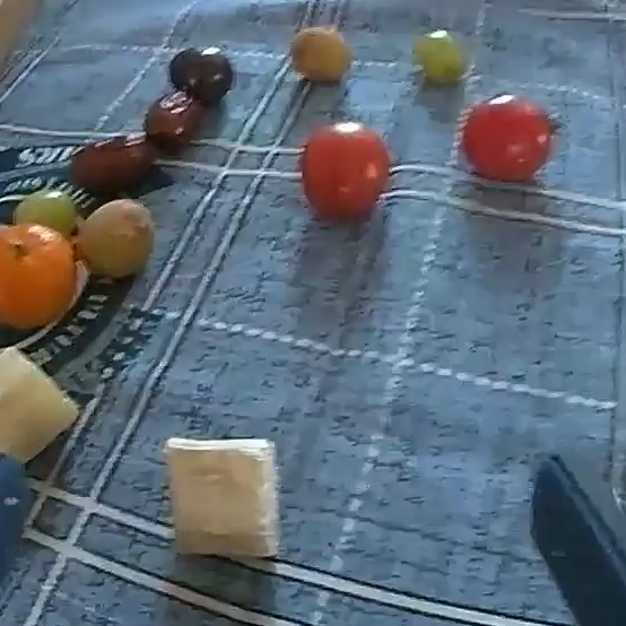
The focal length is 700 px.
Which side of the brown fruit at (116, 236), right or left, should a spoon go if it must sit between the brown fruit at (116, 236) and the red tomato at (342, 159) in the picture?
Right.
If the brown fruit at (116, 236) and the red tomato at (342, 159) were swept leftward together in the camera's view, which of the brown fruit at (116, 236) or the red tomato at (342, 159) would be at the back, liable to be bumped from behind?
The red tomato.
